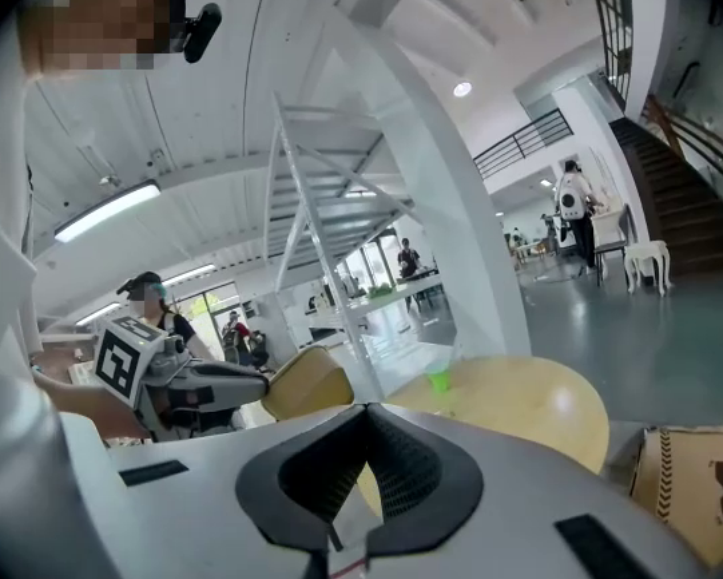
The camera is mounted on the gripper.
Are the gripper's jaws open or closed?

Closed at the tips

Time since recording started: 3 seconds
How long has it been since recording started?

It has been 3 seconds since recording started.

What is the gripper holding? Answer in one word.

Nothing

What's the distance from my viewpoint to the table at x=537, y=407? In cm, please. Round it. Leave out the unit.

32

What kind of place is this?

It is a large indoor space with a high white ceiling, a staircase and several people in it.

